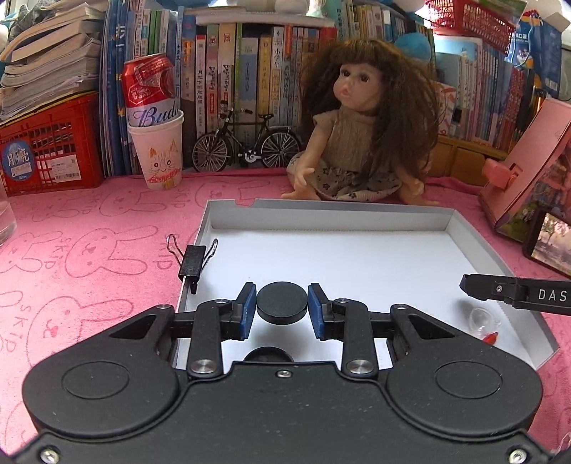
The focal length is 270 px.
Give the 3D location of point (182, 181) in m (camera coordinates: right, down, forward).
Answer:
(-0.146, -0.063, 0.362)

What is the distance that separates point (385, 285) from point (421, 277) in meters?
0.046

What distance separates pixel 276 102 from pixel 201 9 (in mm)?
196

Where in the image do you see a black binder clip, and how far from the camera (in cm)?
[192,262], 17.9 cm

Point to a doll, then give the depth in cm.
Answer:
[360,136], 31.8 cm

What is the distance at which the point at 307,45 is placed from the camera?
0.335 metres

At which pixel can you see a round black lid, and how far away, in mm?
(282, 302), 153 mm

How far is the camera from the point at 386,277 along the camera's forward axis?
232 mm

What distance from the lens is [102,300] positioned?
17.8 cm

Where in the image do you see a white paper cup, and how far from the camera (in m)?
(161, 154), 0.303 m

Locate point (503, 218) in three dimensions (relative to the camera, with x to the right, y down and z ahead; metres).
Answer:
(0.329, -0.009, 0.298)

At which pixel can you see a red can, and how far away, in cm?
(150, 89), 25.3 cm

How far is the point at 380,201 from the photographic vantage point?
347 millimetres

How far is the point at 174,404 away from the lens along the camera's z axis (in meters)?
0.045

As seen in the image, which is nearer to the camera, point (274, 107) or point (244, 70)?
point (244, 70)

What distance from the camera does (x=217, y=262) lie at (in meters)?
0.228

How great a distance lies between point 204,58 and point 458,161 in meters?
0.485

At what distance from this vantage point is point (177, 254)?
237mm

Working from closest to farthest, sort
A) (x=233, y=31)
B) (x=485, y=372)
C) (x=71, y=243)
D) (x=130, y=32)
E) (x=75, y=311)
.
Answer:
(x=485, y=372)
(x=75, y=311)
(x=71, y=243)
(x=130, y=32)
(x=233, y=31)

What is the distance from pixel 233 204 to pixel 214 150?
0.528 feet

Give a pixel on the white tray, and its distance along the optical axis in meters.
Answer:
(357, 257), 0.252 meters

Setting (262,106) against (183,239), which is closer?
(183,239)

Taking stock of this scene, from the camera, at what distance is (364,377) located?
5.6 cm
